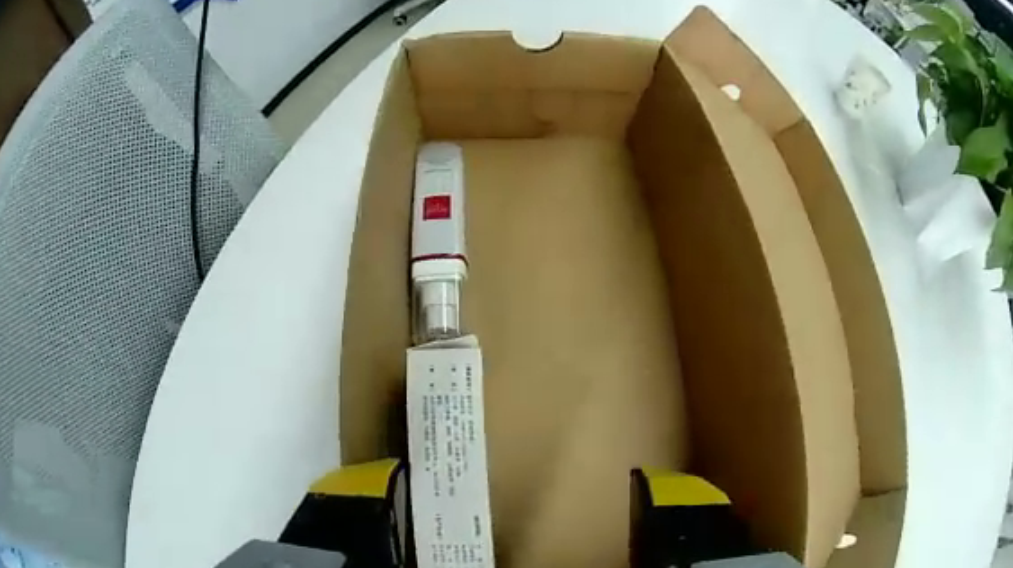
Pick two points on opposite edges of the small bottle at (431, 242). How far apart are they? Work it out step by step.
Actual size ~ 2.7 cm
Endpoints: (412, 242), (465, 242)
Apparent size = 465 - 412 = 53 px
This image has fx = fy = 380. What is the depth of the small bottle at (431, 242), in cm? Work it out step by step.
Distance from the camera = focal length * actual size / apparent size = 380 * 2.7 / 53 = 19.4 cm
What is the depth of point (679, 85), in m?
0.17
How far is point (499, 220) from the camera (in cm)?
22.6
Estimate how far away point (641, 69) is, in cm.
19.4
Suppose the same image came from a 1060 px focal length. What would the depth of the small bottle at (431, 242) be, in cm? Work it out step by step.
Distance from the camera = focal length * actual size / apparent size = 1060 * 2.7 / 53 = 54.0 cm
